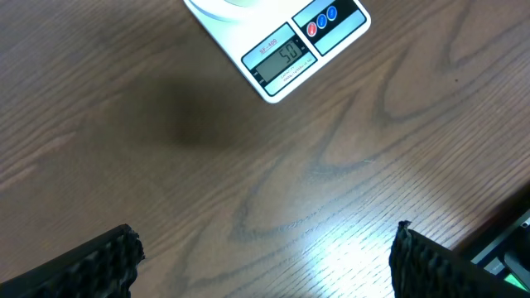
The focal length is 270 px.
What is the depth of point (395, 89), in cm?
30.7
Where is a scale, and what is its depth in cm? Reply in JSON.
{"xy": [280, 36], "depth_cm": 29.7}
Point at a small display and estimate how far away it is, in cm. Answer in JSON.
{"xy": [287, 54], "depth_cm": 29.7}
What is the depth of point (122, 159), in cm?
31.4
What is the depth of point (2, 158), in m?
0.321
